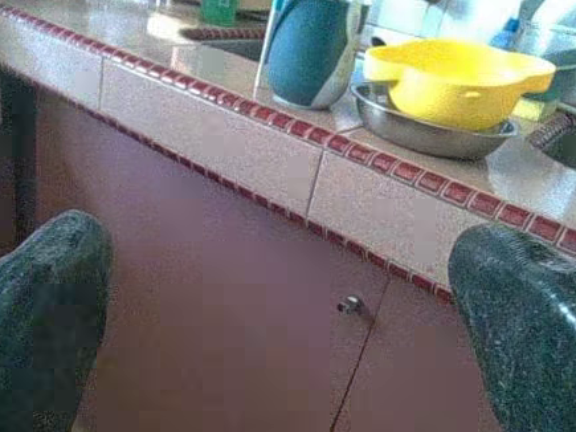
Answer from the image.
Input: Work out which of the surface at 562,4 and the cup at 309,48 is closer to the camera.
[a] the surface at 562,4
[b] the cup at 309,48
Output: [b]
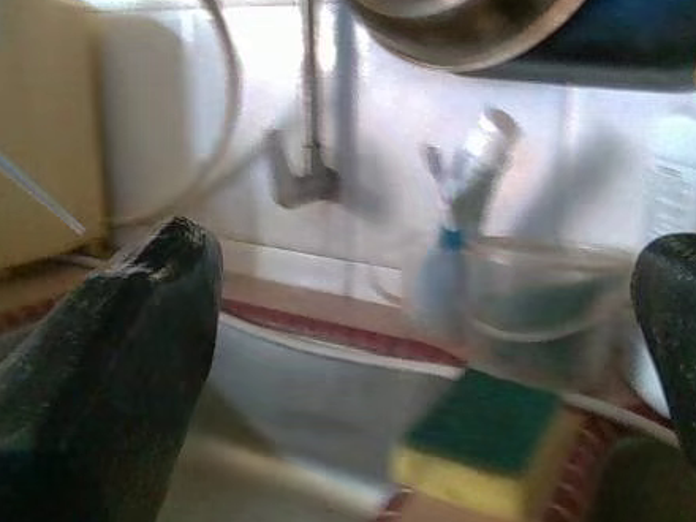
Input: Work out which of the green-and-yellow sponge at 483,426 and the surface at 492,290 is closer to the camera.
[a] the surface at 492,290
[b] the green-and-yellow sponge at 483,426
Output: [b]
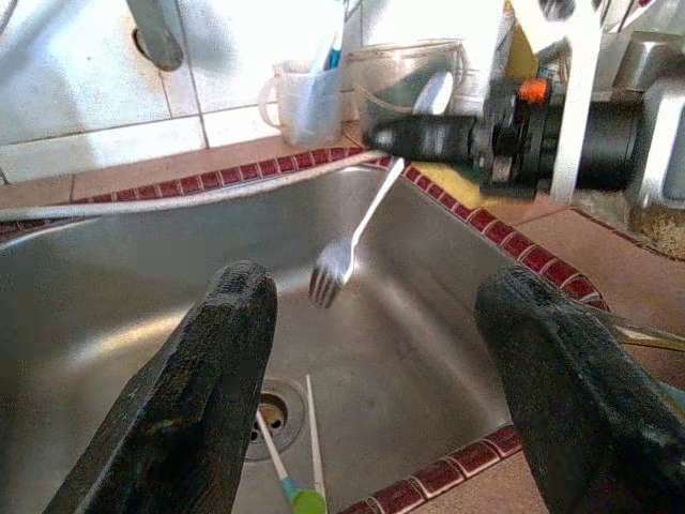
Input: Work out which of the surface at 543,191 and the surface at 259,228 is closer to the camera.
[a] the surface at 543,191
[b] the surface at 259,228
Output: [a]
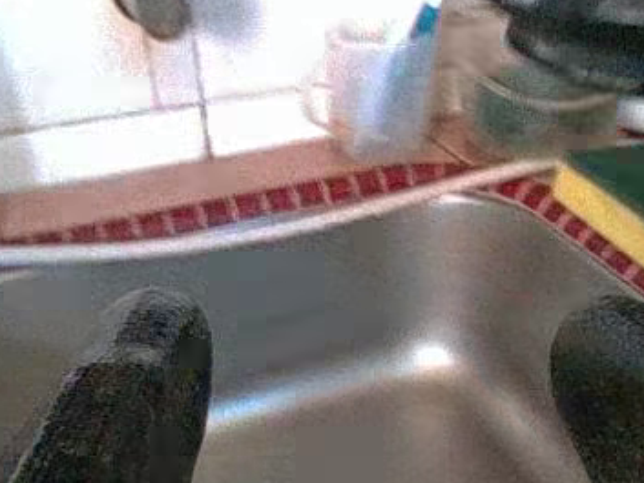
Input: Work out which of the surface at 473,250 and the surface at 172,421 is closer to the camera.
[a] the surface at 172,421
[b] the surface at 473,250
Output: [a]
